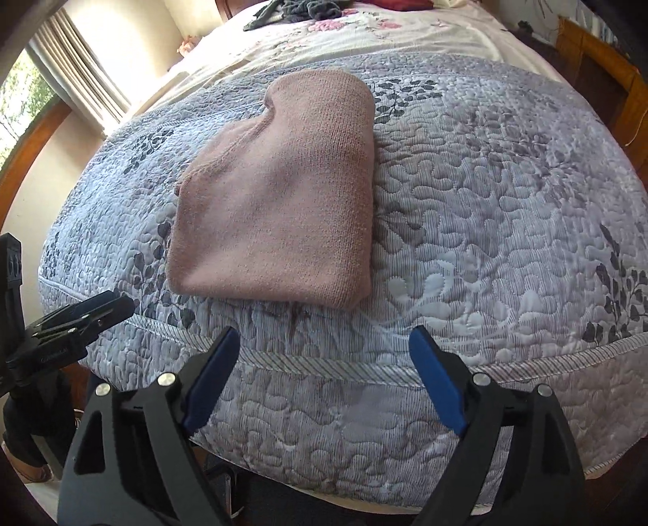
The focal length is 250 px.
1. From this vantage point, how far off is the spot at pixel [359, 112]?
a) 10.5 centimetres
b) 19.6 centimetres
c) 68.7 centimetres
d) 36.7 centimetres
b
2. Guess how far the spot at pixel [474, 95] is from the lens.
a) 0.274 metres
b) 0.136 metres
a
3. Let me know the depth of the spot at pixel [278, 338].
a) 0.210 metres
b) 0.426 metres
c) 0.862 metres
a
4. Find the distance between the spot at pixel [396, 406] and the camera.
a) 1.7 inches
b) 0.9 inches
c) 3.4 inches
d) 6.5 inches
d
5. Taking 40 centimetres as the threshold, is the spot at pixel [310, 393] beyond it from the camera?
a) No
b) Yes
a
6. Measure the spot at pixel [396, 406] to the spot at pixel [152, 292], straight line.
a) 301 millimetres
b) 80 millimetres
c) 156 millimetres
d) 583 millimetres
a
